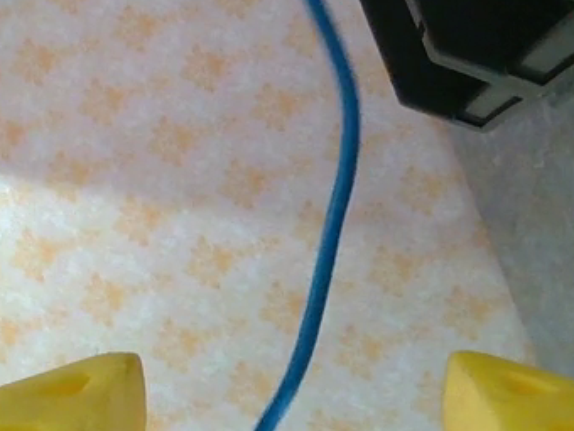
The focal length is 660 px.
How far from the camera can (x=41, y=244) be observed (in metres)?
0.743

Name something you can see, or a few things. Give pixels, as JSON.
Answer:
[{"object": "blue cable", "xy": [346, 158]}]

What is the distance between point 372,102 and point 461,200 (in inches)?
5.86

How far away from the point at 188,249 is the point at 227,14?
274mm

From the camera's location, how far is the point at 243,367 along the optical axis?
735 mm

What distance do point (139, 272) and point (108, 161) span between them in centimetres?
13.0

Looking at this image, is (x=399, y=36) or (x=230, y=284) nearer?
(x=399, y=36)

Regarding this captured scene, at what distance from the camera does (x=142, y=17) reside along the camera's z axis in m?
0.755

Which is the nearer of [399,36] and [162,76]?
[399,36]

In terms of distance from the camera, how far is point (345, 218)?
729 mm

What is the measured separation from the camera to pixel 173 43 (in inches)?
29.64

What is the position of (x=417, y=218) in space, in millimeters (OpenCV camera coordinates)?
(146, 2, 740)

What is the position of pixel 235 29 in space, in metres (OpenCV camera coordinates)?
(-0.060, -0.217, 0.753)

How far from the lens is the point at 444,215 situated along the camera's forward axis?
0.739 meters

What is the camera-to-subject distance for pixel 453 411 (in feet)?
0.304

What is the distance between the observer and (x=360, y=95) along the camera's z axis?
2.451 feet

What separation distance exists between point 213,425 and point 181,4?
1.546ft
